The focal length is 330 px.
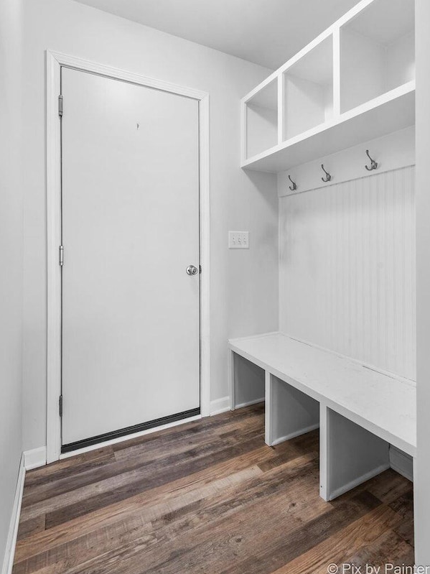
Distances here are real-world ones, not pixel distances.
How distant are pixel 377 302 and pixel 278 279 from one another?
0.86 metres

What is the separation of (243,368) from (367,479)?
99 centimetres

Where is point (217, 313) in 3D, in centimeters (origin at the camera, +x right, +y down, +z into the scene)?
(2, 18, 227)

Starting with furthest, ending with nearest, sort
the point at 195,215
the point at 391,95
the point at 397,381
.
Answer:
the point at 195,215, the point at 397,381, the point at 391,95

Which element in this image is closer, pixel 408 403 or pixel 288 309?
pixel 408 403

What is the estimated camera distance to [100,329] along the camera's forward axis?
1.88 meters

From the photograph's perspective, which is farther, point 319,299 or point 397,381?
point 319,299

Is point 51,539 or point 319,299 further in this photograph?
point 319,299

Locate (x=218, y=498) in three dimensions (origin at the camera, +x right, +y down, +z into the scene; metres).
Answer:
(0.02, 0.95, 1.50)

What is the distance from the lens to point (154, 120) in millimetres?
1972

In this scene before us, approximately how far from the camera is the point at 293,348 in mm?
2187

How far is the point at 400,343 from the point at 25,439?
199cm

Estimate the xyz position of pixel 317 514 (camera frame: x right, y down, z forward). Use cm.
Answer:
(43, 96, 140)

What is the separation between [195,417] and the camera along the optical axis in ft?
7.25

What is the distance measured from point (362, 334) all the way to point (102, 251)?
5.11 ft

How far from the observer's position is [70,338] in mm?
1812

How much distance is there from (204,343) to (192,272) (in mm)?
483

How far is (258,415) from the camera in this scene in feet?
7.38

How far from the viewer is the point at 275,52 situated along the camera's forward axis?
85.7 inches

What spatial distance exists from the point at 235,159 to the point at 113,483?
2.07m

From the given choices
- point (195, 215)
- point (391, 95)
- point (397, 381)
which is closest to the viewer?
point (391, 95)

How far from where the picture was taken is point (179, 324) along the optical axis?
7.00 ft

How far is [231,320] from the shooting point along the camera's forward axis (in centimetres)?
233
